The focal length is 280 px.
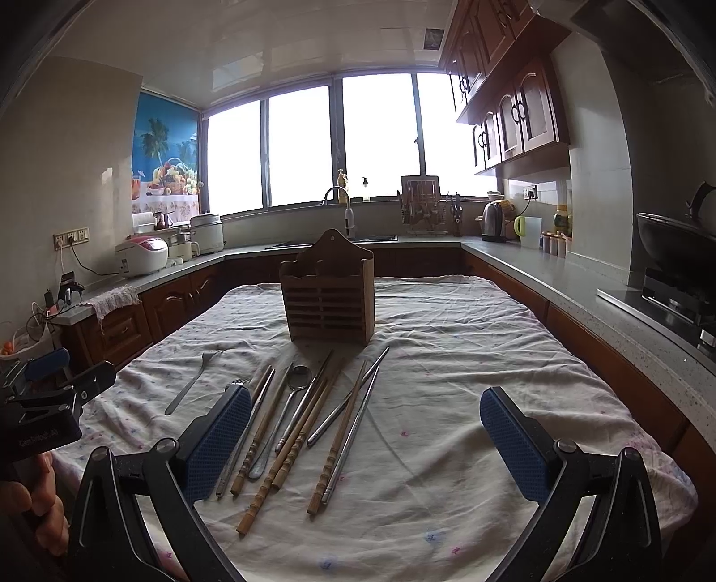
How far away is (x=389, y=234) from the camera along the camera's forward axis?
1934 millimetres

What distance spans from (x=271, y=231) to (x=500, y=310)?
1961 millimetres

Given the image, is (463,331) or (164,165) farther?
(164,165)

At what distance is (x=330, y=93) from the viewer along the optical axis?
5.972ft

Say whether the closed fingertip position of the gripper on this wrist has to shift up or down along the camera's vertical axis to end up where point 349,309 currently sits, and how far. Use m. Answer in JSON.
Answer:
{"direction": "up", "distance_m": 0.034}

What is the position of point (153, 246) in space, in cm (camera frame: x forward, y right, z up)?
(116.9, -115.8, 33.8)

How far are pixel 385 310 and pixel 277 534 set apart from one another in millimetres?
487

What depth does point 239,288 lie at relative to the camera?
0.817 metres

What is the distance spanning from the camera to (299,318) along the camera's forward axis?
0.465 m

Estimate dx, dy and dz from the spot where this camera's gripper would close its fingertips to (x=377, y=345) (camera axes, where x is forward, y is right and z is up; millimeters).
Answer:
(317, 20, -26)

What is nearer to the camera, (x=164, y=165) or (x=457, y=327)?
(x=457, y=327)

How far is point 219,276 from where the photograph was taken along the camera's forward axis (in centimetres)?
153.7

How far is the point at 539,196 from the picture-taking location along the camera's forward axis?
1348 mm

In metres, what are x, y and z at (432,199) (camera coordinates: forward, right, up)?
(1.699, 0.460, 0.717)

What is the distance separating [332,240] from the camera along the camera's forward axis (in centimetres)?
47.3

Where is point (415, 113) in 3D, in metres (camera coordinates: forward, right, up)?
(1.814, 0.421, 1.582)

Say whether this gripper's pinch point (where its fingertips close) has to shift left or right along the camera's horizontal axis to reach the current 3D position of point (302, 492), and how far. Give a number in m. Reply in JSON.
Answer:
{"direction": "left", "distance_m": 0.052}

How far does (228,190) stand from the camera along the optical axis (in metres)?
2.181

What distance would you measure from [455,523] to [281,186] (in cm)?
245.8

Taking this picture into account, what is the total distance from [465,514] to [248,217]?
2.371m

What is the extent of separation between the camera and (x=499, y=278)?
86.1 cm

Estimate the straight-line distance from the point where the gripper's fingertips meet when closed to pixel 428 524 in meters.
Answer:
0.133

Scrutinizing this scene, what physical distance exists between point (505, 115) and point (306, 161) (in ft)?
5.242

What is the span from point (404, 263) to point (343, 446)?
1.310 metres

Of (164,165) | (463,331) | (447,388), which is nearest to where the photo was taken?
(447,388)

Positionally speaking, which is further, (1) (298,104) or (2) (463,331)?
(1) (298,104)

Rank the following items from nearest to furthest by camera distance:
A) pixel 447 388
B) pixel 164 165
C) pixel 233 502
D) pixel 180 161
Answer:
pixel 233 502 → pixel 447 388 → pixel 164 165 → pixel 180 161
